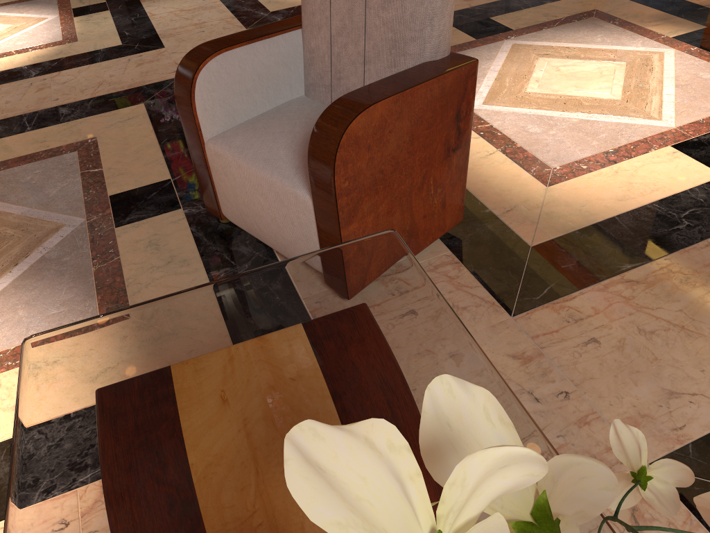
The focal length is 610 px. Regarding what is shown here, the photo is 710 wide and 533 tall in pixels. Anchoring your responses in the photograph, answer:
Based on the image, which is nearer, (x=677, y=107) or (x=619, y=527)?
(x=619, y=527)

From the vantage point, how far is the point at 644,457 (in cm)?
51

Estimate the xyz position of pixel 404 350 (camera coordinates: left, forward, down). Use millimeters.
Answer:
(-80, 996, 175)

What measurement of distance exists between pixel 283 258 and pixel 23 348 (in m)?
0.99

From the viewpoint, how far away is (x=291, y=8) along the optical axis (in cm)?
402

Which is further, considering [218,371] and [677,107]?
[677,107]

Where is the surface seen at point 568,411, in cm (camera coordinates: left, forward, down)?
(-50, 145, 40)

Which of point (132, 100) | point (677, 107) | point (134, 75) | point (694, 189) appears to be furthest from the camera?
point (134, 75)

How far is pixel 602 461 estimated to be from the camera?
1.34 metres

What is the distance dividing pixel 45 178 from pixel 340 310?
1959 mm

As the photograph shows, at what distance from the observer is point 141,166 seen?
8.36 ft

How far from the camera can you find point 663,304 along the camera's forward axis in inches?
66.5

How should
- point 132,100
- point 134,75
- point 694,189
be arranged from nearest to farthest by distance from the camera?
point 694,189 → point 132,100 → point 134,75

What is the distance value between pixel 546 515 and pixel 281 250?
5.12 feet

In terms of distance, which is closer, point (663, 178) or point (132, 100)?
point (663, 178)

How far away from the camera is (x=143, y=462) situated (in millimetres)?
874

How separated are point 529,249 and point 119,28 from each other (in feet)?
10.7

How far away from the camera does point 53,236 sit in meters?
2.20

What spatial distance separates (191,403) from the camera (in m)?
0.95

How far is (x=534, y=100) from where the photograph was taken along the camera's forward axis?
2.70m

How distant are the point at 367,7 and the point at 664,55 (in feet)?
6.31

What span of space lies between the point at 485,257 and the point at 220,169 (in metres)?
0.87

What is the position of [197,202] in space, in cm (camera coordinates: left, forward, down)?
(59, 229, -15)
